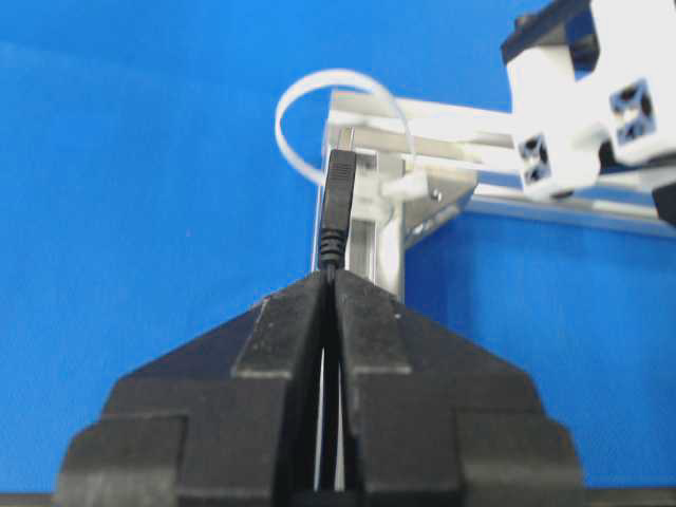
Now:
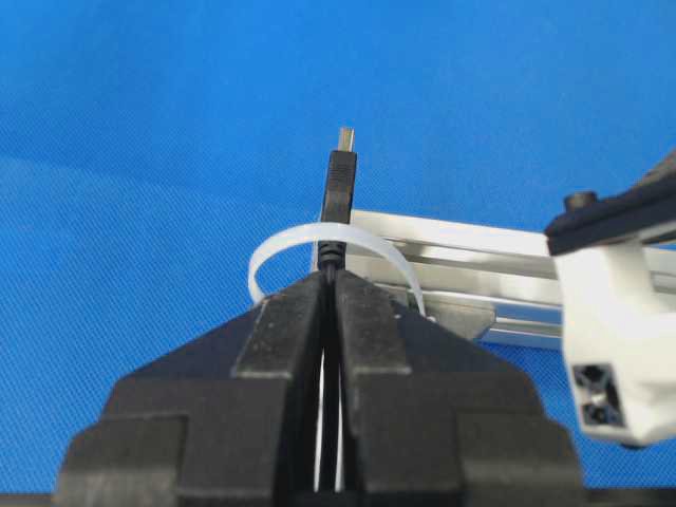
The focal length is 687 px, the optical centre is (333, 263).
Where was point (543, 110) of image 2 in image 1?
hidden
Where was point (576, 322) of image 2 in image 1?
[520, 110]
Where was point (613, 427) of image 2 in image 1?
[544, 181]
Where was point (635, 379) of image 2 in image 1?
[558, 138]
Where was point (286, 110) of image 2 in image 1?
[300, 20]
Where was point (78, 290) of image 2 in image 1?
[123, 163]
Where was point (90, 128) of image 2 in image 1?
[127, 32]
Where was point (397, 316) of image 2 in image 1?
on the gripper
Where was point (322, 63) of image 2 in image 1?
out of view
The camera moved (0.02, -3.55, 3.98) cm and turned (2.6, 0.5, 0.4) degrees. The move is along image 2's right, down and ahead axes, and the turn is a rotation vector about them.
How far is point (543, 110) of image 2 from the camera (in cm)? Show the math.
Match in image 1: hidden, so can't triangulate
Estimated depth ~ 31.1 cm
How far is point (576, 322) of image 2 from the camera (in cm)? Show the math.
Match in image 1: (520, 110)
Lens distortion: small
Corrected for the turn = (520, 110) rotated by (-2.6, -0.5, -0.4) degrees = (511, 141)
Parallax in y = 141 - 322 = -181 px
Pixels from centre = 141 - 263 = -122 px
Depth = (focal length * move down - pixels from centre * move ahead) / parallax = (687 * (-3.55) - (-122) * 3.98) / (-181) = (-2438.85 - (-485.56)) / (-181) = -1953.29 / (-181) = 10.8 cm
